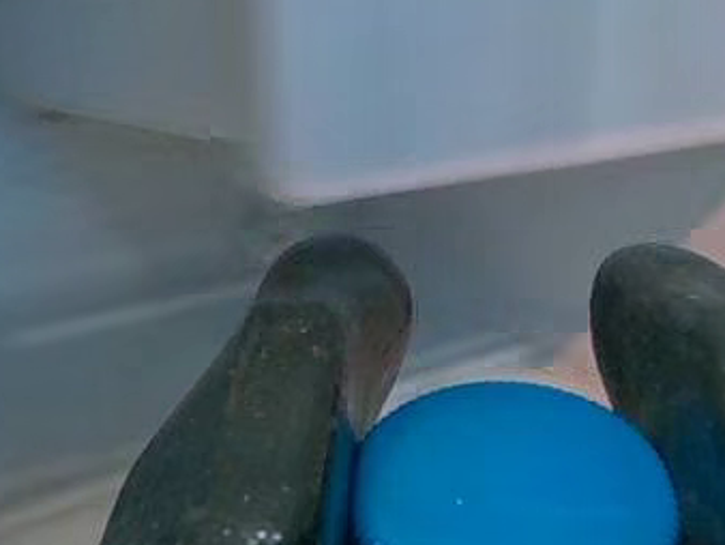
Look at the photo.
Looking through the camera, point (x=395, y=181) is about 17 centimetres away.
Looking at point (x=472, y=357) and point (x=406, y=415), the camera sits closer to point (x=406, y=415).
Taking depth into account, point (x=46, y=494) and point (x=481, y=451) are 24 centimetres apart.
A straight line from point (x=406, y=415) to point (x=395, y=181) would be 10 centimetres long.
